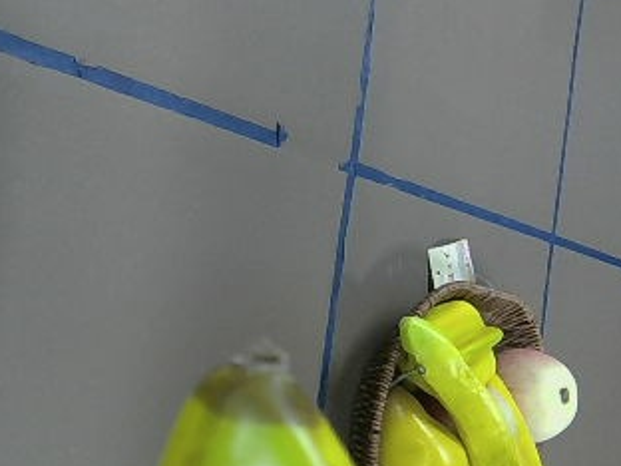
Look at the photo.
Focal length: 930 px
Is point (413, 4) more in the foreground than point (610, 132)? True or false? true
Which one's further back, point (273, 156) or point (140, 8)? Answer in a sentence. Point (273, 156) is further away.
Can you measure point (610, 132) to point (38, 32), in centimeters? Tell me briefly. About 84 cm, straight-line.
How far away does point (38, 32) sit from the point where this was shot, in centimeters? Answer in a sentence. It's 44 cm away.
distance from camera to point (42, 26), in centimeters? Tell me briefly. Looks like 44 cm.
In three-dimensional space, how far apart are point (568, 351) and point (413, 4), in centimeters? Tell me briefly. 50 cm or so.
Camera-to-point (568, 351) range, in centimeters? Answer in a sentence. It's roughly 107 cm from the lens.
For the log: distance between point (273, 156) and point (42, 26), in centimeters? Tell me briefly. Just about 20 cm.
